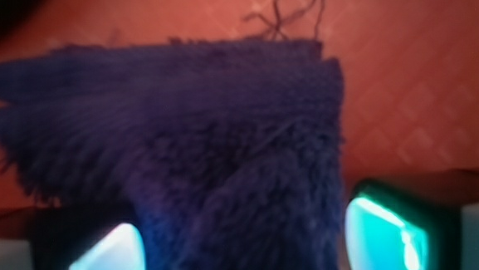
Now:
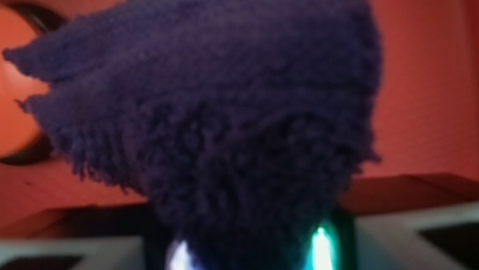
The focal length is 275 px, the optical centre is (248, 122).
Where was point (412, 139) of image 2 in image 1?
out of view
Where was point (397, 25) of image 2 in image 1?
out of view
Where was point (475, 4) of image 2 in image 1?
out of view
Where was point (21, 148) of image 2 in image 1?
out of view
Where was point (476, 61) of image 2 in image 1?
out of view
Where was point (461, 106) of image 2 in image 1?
out of view
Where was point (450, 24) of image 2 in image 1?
out of view
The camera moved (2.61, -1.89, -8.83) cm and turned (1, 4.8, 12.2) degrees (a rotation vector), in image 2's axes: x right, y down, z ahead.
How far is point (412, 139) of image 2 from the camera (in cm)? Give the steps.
In image 1: out of view, so can't triangulate
Estimated depth: about 17.0 cm
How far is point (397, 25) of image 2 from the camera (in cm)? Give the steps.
In image 1: out of view, so can't triangulate
Estimated depth: about 16.2 cm
